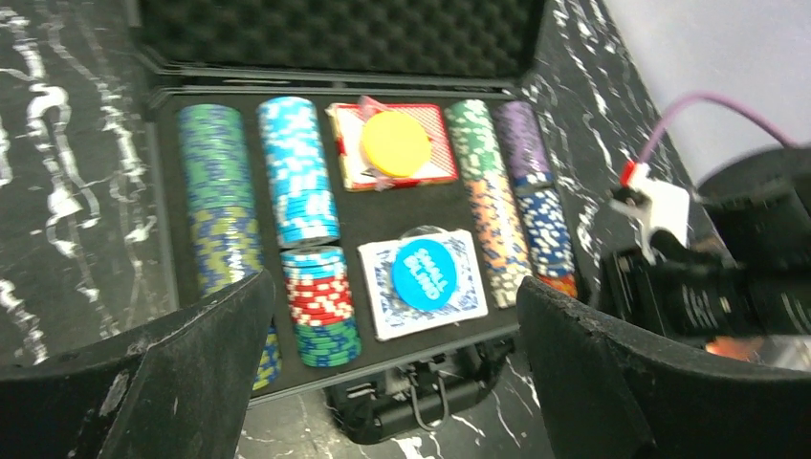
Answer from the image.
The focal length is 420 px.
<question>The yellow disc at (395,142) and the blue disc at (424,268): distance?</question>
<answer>Around 91 millimetres.</answer>
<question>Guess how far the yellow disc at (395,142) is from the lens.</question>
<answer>Roughly 294 millimetres from the viewpoint.</answer>
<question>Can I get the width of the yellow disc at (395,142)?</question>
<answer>Best guess: 49 millimetres.</answer>
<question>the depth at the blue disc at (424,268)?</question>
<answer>Roughly 282 millimetres from the viewpoint.</answer>
